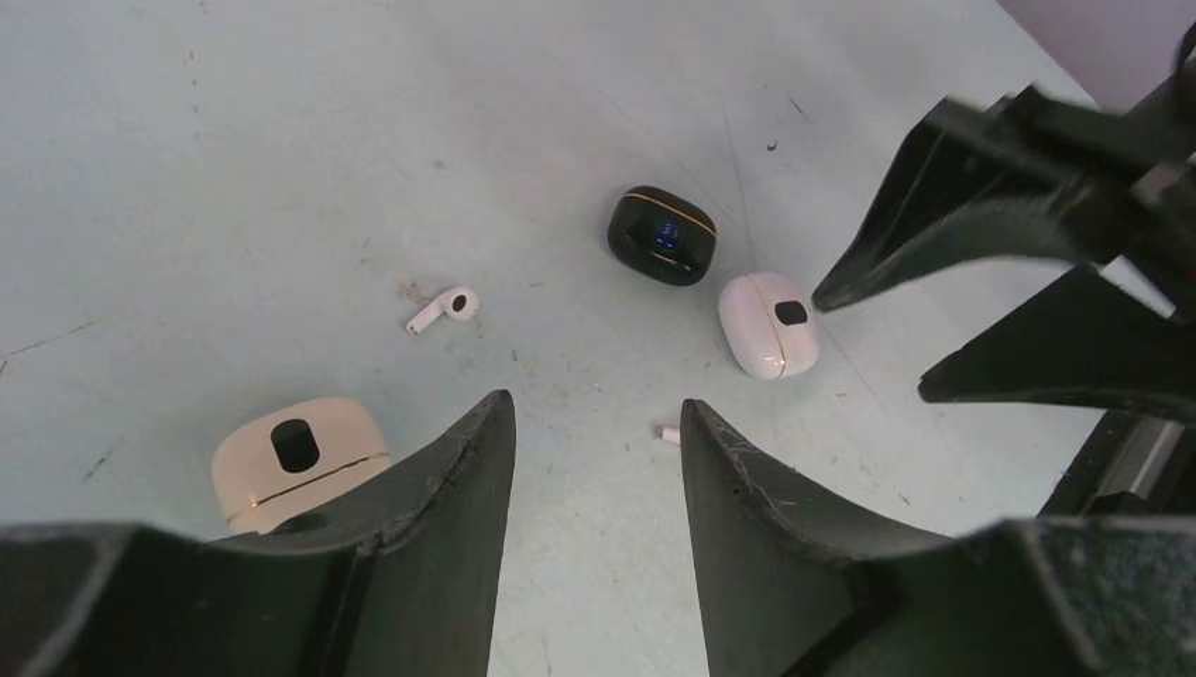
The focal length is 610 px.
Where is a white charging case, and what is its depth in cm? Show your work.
Position in the image: (766, 318)
Edges: (749, 276), (786, 375)
Span in the image = √((786 − 749)² + (375 − 276)²) = 106 px
True span ≈ 5.1 cm
Depth = focal length × true span ÷ span in the image = 610 × 5.1 ÷ 106 = 29.3 cm
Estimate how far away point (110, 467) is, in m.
0.203
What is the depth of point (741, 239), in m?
0.334
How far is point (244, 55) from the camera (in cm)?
28.4
